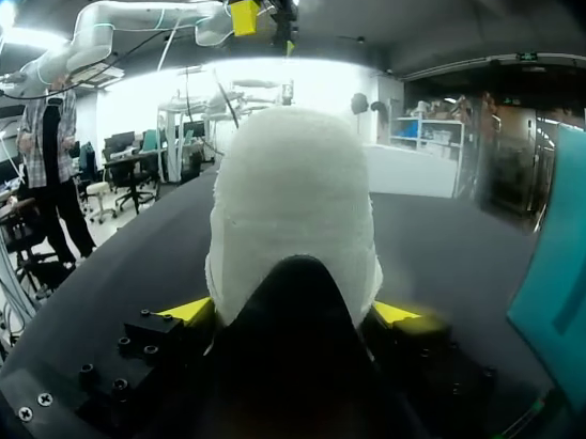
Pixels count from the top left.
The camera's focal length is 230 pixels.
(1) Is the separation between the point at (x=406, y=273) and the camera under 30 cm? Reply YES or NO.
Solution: YES.
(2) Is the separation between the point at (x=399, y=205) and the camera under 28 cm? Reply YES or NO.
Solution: NO.
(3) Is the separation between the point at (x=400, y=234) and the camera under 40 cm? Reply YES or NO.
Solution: YES.
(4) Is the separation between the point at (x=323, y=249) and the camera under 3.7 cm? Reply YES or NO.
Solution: NO.
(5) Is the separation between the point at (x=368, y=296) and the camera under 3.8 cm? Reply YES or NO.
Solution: NO.
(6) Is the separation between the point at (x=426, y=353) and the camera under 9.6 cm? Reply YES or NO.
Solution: YES.
